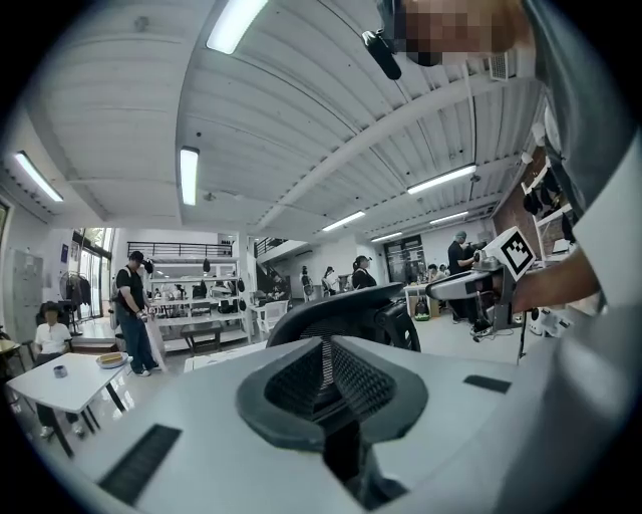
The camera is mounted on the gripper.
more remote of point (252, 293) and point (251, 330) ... Point (252, 293)
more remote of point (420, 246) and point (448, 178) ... Point (420, 246)
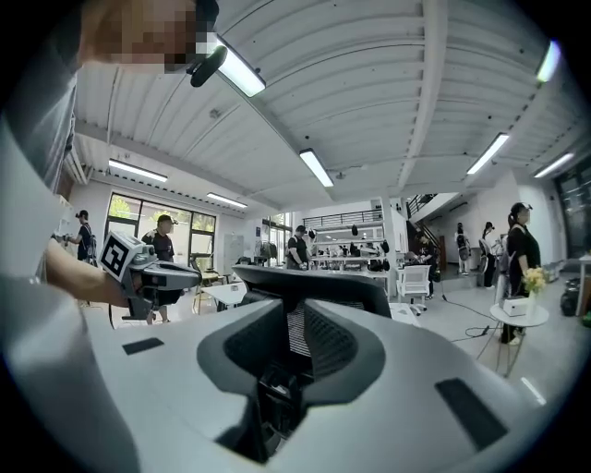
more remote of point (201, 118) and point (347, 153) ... Point (347, 153)
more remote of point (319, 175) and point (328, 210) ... Point (328, 210)
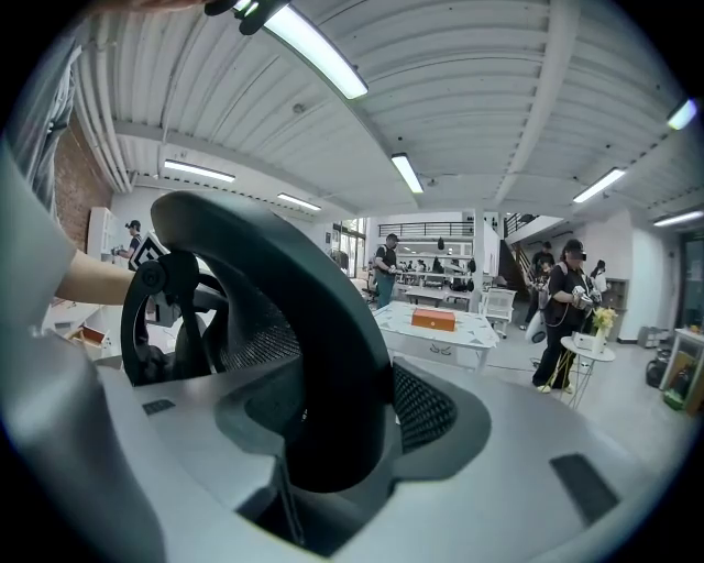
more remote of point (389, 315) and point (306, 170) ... Point (306, 170)
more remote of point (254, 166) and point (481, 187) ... Point (481, 187)
